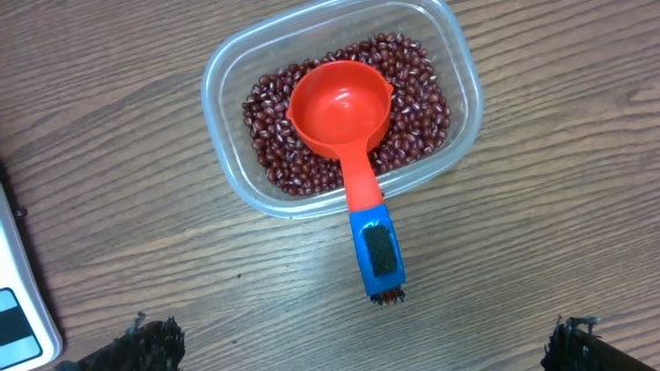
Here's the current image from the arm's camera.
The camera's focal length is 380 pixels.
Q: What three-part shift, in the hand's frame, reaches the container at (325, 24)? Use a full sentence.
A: The arm brings its fingertips to the container by translating the gripper 0.027 m left, 0.077 m up and 0.183 m forward.
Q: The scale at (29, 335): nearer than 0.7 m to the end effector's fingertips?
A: Yes
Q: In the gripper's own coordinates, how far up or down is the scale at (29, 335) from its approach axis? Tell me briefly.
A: It's 0.125 m down in the gripper's frame.
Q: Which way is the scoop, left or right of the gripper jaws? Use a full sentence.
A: From the hand's current position, the scoop is to the left.
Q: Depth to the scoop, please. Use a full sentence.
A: Looking through the camera, the scoop is about 0.257 m away.
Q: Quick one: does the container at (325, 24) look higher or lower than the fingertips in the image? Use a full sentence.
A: The container at (325, 24) is higher in the image.
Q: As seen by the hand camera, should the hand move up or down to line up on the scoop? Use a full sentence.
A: To face the scoop head-on, the arm should shift in its camera frame up.
